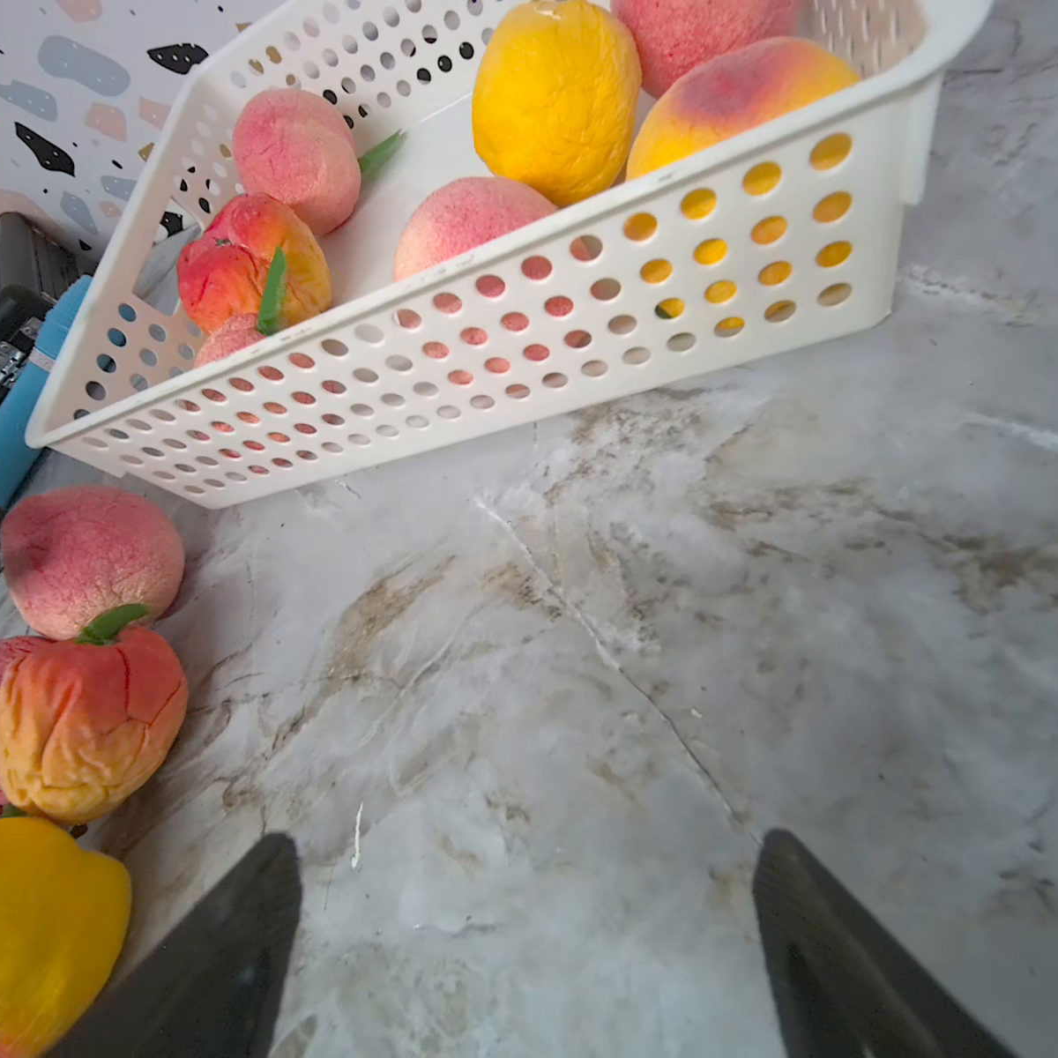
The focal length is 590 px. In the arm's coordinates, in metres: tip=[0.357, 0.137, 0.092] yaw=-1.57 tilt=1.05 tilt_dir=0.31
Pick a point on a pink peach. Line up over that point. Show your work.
Pink peach: pixel (478, 207)
Spot straight below the gripper: (666, 873)
Error right in the picture: about -0.021 m
Error up in the picture: about 0.173 m
Picture right, in the arm's axes = (cos(yaw), sin(yaw)) = (cos(-1.57), sin(-1.57)) = (0.001, -1.000)
Picture up, in the arm's axes = (-sin(yaw), cos(yaw)) = (1.000, 0.001)
Move = error right * picture right + error up * picture up = -0.021 * (0.001, -1.000) + 0.173 * (1.000, 0.001) = (0.173, 0.021) m
Target = tip + move = (0.357, 0.137) + (0.173, 0.021) = (0.530, 0.158) m
Length of the move = sqrt(0.173^2 + 0.021^2) = 0.174 m
Lined up before moving (within 0.02 m)? 0.174 >= 0.02, so no
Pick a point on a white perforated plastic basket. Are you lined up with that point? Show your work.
White perforated plastic basket: pixel (754, 236)
Spot straight below the gripper: (666, 873)
Error right in the picture: about 0.054 m
Error up in the picture: about 0.135 m
Picture right, in the arm's axes = (cos(yaw), sin(yaw)) = (cos(-1.57), sin(-1.57)) = (0.001, -1.000)
Picture up, in the arm's axes = (-sin(yaw), cos(yaw)) = (1.000, 0.001)
Move = error right * picture right + error up * picture up = 0.054 * (0.001, -1.000) + 0.135 * (1.000, 0.001) = (0.135, -0.054) m
Target = tip + move = (0.357, 0.137) + (0.135, -0.054) = (0.492, 0.083) m
Length of the move = sqrt(0.135^2 + (-0.054)^2) = 0.145 m
Lined up (within 0.02 m)? 0.145 >= 0.02, so no
